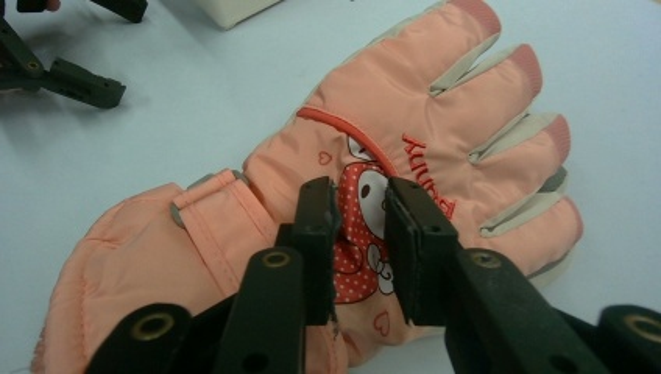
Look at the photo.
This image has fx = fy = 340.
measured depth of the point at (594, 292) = 6.8 inches
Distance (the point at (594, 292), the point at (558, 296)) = 0.7 inches
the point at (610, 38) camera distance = 10.0 inches
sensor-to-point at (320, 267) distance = 3.0 inches
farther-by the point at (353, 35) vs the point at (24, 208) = 2.4 inches
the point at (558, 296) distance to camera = 6.8 inches
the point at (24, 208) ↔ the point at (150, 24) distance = 6.8 inches
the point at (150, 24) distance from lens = 11.2 inches
